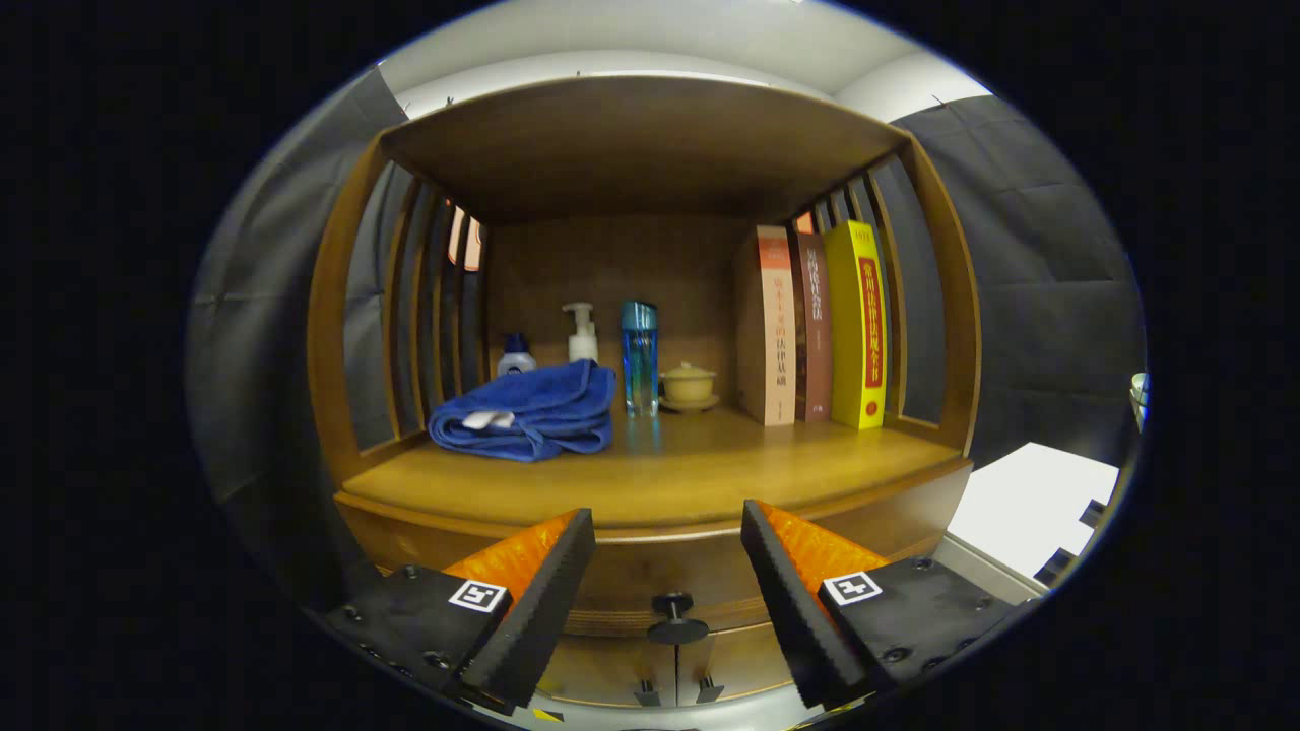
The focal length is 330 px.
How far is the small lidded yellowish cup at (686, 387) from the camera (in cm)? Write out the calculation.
Actual span: about 7.0 cm
Edge pixels: (663, 387), (713, 387)
Span in the image = 713 - 663 = 50 px
Depth = focal length * actual span / span in the image = 330 * 7.0 / 50 = 46.2 cm
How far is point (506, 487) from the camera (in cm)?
22.0
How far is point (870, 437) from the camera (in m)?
0.298
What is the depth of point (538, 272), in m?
0.509
